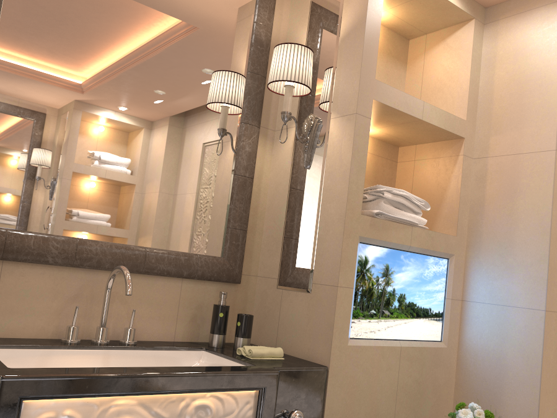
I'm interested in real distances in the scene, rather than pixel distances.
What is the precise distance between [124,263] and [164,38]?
855mm

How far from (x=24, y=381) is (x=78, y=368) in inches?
6.4

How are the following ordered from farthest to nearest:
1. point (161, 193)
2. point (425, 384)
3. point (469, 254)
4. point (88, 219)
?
point (469, 254) → point (425, 384) → point (161, 193) → point (88, 219)

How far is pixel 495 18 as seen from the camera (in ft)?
8.28

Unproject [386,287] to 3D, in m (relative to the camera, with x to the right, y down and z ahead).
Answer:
(0.42, 0.31, 2.14)

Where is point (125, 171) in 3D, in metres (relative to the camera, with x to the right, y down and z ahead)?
(-0.55, -0.14, 1.98)

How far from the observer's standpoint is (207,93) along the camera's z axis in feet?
7.20

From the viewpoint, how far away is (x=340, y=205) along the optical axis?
6.61 ft

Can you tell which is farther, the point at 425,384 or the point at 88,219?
the point at 425,384

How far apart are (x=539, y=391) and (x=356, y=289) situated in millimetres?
812

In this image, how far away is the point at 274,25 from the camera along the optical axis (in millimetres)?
2433

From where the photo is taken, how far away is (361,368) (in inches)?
79.5

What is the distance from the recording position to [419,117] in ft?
7.40

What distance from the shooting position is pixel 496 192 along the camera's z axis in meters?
2.37

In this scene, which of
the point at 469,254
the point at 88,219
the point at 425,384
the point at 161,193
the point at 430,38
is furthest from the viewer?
the point at 430,38

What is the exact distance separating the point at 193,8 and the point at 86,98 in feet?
1.91

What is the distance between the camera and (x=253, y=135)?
2299 millimetres

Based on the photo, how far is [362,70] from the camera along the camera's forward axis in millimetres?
2058

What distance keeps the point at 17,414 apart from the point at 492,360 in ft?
5.88

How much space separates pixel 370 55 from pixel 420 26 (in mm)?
734

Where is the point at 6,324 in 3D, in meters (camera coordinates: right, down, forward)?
(-0.86, 0.37, 1.75)

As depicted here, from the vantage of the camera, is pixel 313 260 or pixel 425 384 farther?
pixel 425 384
